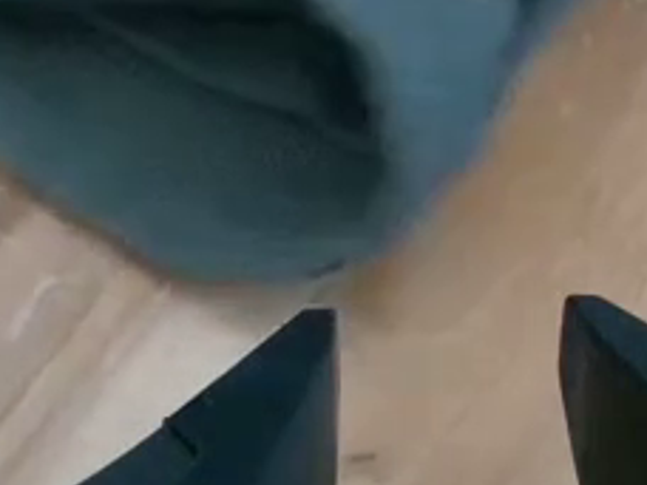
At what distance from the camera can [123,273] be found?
135 millimetres

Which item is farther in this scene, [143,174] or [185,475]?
[143,174]

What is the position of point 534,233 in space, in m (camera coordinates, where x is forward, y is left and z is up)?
(0.145, -0.033, 0.001)

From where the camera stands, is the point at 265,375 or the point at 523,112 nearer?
the point at 265,375

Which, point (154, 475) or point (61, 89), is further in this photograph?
point (61, 89)

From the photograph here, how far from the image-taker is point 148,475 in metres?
0.066

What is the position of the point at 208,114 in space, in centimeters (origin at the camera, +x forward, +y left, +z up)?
(14.3, 1.8, 2.0)

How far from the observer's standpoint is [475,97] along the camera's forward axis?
139 mm

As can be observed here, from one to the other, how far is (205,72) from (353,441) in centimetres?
6.0

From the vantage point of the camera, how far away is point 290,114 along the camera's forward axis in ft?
0.467

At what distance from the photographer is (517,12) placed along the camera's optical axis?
0.492ft

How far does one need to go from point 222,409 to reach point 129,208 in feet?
0.215

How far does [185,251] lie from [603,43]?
0.084 metres

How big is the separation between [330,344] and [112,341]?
44mm

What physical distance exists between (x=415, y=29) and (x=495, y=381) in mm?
52

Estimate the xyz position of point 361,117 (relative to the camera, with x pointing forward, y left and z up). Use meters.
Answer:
(0.142, -0.006, 0.019)

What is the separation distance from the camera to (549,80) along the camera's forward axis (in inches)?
6.21

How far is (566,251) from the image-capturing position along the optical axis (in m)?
0.144

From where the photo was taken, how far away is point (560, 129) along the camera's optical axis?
0.504 ft

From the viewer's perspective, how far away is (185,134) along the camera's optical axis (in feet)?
0.465

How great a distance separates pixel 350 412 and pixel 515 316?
0.096 ft
